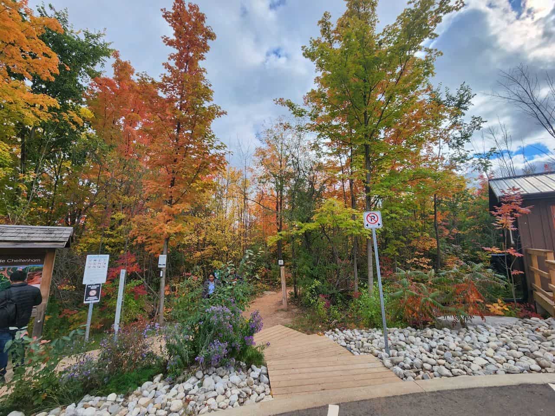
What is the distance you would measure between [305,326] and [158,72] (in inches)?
329

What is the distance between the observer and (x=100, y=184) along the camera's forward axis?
7.96m

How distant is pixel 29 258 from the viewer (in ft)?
14.4

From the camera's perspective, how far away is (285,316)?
22.5 ft

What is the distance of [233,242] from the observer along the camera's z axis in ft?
37.6

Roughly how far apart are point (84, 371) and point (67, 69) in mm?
9741

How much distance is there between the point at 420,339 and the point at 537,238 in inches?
207

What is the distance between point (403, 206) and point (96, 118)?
1195cm

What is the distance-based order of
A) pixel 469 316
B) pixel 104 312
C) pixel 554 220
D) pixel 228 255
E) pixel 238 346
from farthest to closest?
pixel 228 255 > pixel 104 312 > pixel 554 220 > pixel 469 316 > pixel 238 346

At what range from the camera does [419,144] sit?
6246mm

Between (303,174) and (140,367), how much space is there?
25.6 feet

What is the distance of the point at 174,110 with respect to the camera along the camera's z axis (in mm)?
6109

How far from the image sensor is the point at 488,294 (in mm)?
4602

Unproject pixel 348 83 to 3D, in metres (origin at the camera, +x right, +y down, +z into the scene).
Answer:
(1.89, -3.31, 5.77)

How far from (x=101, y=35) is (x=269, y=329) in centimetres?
1284

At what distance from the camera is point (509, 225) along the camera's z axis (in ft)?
18.5

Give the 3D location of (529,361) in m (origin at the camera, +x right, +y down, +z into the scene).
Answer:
(3.30, 2.00, 2.83)

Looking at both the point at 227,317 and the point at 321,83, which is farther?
the point at 321,83

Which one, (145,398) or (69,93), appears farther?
(69,93)

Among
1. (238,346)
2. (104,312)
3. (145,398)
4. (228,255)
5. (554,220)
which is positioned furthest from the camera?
(228,255)

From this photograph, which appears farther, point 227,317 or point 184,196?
point 184,196

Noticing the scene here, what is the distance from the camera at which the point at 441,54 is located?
216 inches

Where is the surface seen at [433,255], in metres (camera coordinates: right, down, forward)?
(7.12, 2.15, 9.88)
